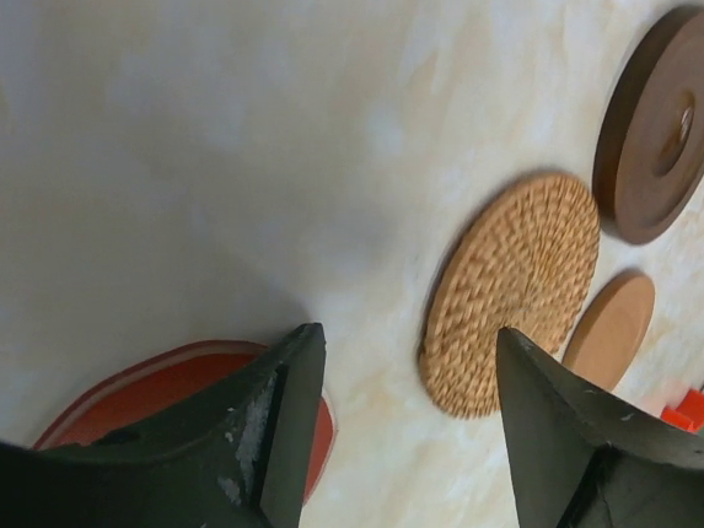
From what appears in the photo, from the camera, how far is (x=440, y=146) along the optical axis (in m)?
0.157

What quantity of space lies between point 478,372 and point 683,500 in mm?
168

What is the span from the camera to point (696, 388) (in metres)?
0.511

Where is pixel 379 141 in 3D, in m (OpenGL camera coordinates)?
(0.007, 0.033, -0.142)

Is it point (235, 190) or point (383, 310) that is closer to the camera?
point (235, 190)

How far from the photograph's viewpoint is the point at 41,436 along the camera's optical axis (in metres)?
0.117

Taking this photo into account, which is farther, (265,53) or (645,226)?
(645,226)

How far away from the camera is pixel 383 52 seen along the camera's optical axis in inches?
5.22

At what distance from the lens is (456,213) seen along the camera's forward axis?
17.3cm

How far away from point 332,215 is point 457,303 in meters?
0.065

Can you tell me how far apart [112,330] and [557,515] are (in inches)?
3.76

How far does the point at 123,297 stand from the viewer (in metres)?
0.117

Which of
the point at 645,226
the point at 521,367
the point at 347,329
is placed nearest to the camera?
the point at 521,367

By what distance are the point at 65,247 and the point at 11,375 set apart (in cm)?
2.8

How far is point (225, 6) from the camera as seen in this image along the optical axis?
0.107 meters

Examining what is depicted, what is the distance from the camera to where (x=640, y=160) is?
0.222 metres

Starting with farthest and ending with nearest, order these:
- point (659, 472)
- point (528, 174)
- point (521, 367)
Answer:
point (528, 174), point (521, 367), point (659, 472)

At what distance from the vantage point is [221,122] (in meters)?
0.115

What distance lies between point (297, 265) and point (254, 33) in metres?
0.057

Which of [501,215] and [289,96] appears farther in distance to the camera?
[501,215]

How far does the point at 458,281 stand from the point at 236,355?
0.261ft

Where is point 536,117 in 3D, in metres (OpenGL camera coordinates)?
(0.064, 0.051, -0.180)

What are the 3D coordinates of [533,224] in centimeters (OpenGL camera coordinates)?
(6.8, 1.5, -19.3)
